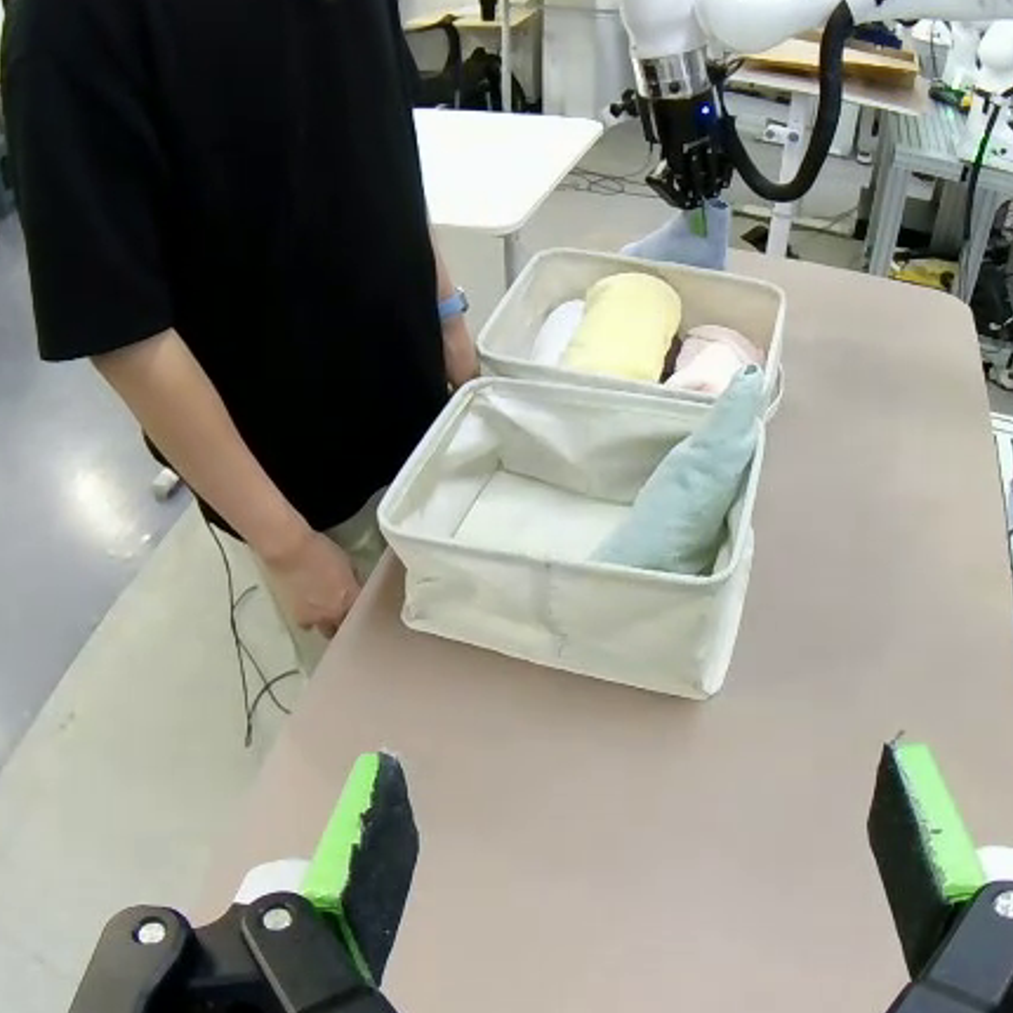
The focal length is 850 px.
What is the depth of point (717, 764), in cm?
64.1
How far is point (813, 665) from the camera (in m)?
0.711
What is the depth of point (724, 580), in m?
0.589
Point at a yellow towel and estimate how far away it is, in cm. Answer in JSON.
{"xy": [632, 316], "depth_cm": 85.2}
